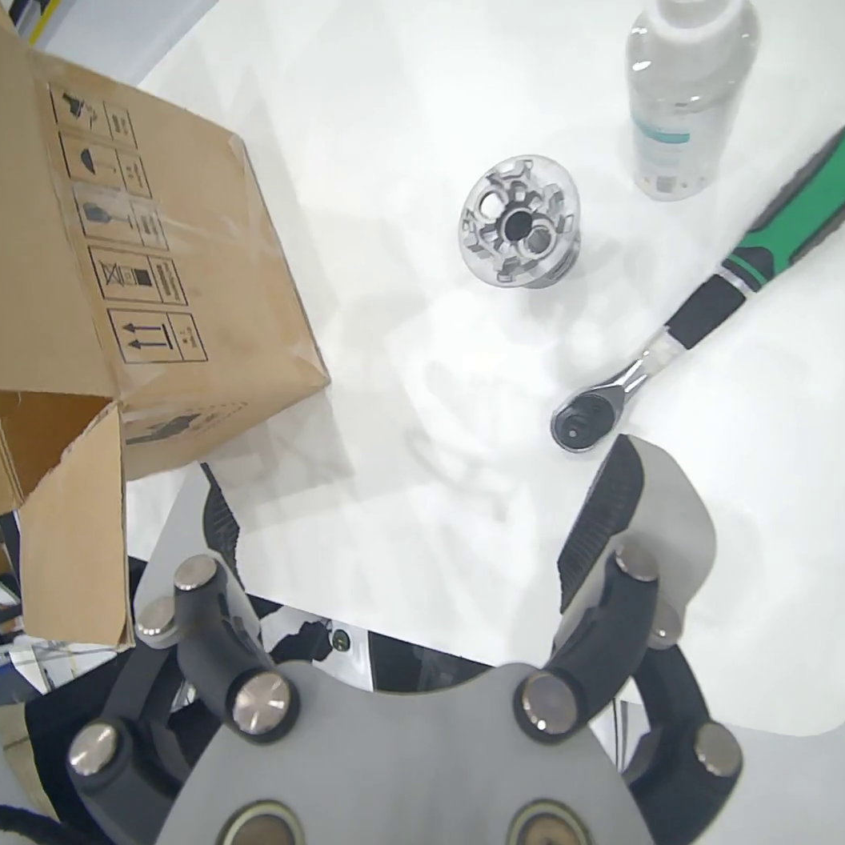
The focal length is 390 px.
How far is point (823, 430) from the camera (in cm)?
17.4
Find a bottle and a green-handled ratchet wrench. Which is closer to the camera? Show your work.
Bottle: pixel (690, 54), depth ≈ 9.5 cm
Green-handled ratchet wrench: pixel (783, 242), depth ≈ 15.2 cm
Comparison: 9.5 < 15.2
Answer: bottle
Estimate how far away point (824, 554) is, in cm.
18.2
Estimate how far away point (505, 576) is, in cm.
28.1
